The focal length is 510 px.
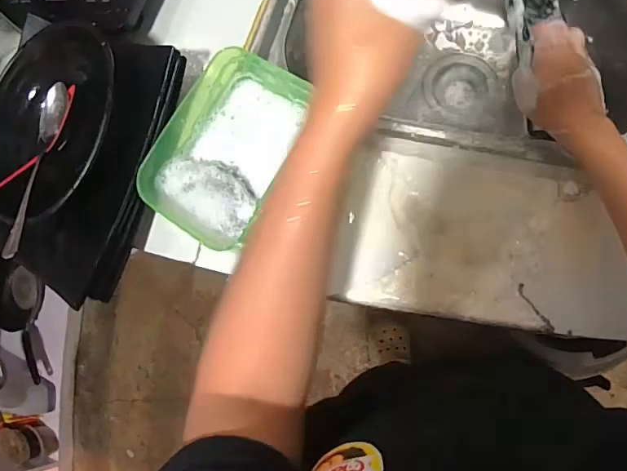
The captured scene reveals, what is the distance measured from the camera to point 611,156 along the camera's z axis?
1.168ft

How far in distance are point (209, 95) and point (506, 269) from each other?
320mm

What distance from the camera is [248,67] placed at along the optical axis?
47.5 cm

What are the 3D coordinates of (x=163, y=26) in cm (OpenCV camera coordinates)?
(-19.0, -23.4, 54.5)

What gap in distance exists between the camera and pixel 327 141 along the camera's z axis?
0.296 metres

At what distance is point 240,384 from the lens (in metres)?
0.309

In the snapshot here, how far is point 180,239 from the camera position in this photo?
49.5 cm

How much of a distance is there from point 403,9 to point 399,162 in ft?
0.669

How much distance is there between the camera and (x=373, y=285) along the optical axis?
455 millimetres

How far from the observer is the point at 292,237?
1.007 feet

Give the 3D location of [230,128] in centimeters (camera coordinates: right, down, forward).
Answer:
(-8.4, -10.0, 48.2)

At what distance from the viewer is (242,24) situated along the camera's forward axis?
0.524 m

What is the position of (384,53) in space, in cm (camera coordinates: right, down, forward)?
(3.7, -10.2, 26.9)

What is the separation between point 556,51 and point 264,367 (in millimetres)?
371

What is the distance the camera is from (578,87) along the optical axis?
1.266ft
